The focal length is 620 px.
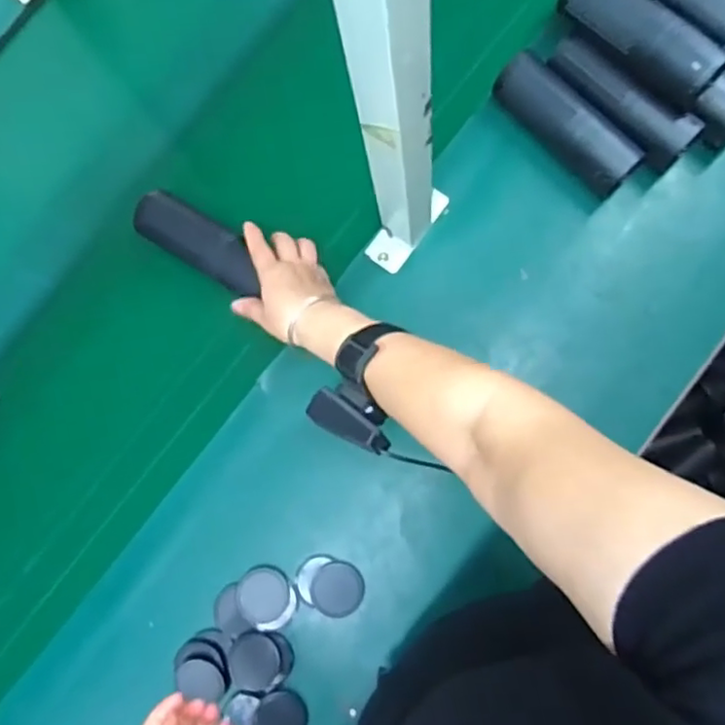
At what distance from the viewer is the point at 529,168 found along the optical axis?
636mm

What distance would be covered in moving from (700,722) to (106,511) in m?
0.617

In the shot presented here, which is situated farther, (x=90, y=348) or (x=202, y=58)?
(x=202, y=58)

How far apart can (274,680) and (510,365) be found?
388mm

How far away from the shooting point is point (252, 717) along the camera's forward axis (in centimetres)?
59.9

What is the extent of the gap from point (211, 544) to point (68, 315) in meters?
0.296

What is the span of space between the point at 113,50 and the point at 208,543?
654 mm

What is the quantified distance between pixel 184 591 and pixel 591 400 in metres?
0.459

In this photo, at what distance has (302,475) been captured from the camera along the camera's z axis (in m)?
0.650

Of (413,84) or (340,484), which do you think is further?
(340,484)

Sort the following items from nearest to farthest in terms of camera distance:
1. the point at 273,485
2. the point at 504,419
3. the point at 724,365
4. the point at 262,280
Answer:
the point at 504,419 → the point at 262,280 → the point at 273,485 → the point at 724,365

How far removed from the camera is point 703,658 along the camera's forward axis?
0.197 m

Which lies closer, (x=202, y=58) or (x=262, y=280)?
(x=262, y=280)

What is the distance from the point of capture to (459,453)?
1.319ft

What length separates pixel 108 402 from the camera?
691 mm

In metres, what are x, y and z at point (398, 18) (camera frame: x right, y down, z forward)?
(0.019, -0.175, 0.322)

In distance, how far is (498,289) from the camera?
634 millimetres

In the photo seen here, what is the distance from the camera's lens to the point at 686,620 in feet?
0.691

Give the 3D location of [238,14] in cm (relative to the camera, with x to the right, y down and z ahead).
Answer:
(-17.1, -48.5, 88.4)

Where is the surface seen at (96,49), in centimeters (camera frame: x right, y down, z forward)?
(-34.7, -41.0, 83.6)

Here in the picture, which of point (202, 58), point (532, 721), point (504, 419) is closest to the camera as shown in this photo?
point (532, 721)

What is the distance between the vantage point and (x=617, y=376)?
24.25 inches

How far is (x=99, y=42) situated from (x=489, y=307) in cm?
62.7
